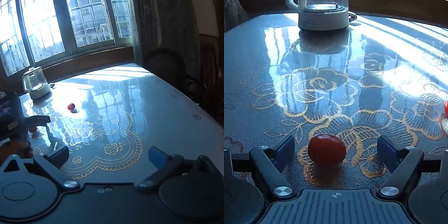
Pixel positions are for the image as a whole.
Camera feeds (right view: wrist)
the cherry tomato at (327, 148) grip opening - 30 mm
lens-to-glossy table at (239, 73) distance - 266 mm
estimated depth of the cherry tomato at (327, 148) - 134 mm
